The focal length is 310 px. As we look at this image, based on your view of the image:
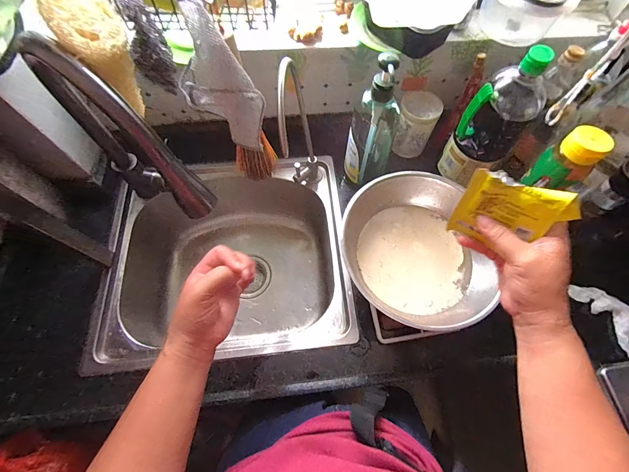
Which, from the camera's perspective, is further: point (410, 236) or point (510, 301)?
point (410, 236)

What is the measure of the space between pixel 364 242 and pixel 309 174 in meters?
0.215

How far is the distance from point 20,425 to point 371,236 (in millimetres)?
636

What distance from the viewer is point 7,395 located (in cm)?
49.5

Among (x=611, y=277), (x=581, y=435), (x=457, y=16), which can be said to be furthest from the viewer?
(x=611, y=277)

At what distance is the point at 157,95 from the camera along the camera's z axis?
619mm

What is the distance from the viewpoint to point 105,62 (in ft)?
1.086

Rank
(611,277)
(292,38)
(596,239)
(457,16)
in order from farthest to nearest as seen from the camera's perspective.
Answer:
(611,277) > (596,239) > (292,38) > (457,16)

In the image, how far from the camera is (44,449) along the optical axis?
1.563 feet

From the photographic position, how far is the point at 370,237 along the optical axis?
1.839ft

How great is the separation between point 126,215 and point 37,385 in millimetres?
320

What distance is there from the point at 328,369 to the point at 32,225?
0.599 m

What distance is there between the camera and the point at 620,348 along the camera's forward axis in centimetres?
53.1

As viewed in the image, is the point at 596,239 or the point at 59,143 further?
the point at 596,239

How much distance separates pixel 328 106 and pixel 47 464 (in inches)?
30.53

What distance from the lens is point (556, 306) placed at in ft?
0.888

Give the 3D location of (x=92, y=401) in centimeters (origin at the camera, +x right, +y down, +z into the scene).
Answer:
(-36.1, 27.0, 52.0)

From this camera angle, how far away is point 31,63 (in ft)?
1.279

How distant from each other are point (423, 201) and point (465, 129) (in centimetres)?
14.9

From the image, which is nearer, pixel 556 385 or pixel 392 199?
pixel 556 385

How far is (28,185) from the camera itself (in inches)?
21.15

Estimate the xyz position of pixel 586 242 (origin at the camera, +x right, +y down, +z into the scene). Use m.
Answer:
(0.592, 0.014, 0.644)

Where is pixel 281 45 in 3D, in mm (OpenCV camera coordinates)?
(-57, -337, 532)
